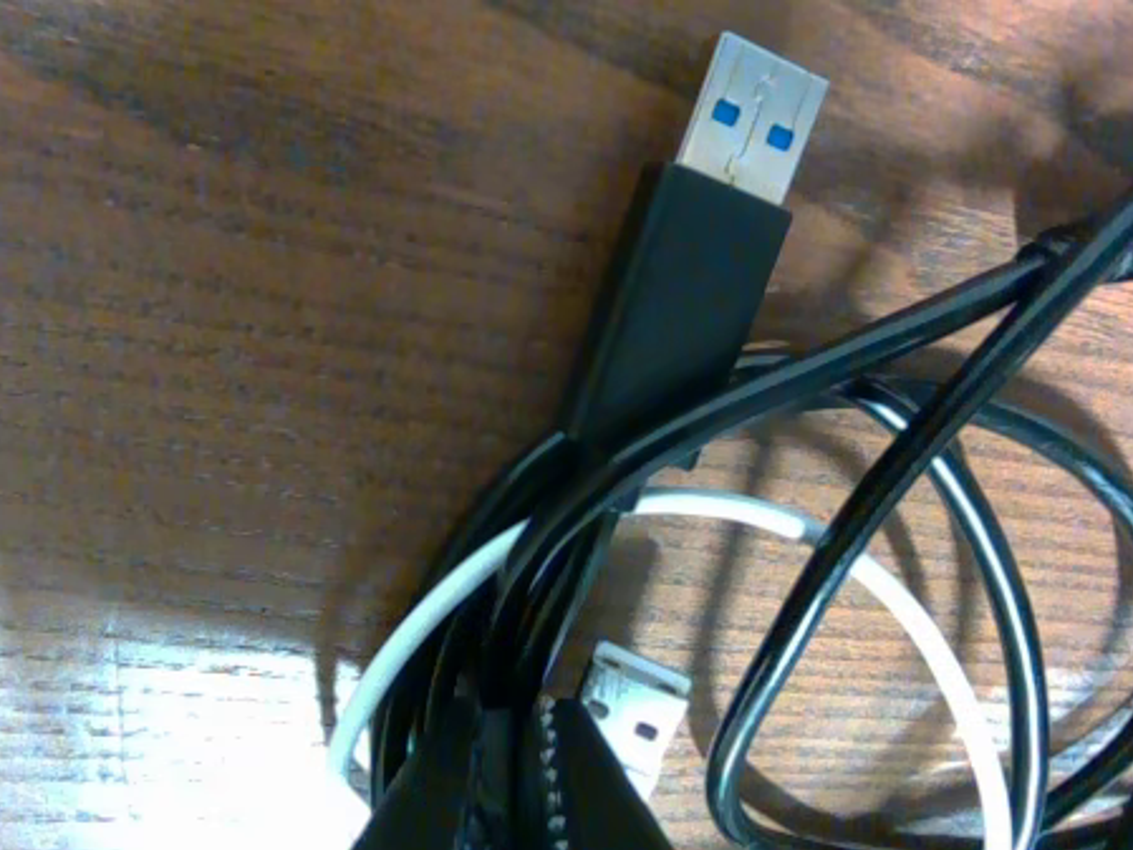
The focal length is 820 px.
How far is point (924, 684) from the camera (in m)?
0.124
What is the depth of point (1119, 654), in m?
0.134
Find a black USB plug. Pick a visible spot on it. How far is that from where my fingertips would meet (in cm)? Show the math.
Where the fingertips would meet: at (504, 745), depth ≈ 9.5 cm
Black USB plug: at (705, 223), depth ≈ 8.2 cm
Forward = object depth - fingertip depth = 8.2 - 9.5 = -1.3 cm
Right of the fingertips ≈ 2.0 cm
Down from the fingertips ≈ -5.7 cm
Straight-line distance = sqrt(forward^2 + right^2 + down^2) = sqrt((-1.3)^2 + 2.0^2 + (-5.7)^2) = 6.2 cm
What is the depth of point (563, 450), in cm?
8.8
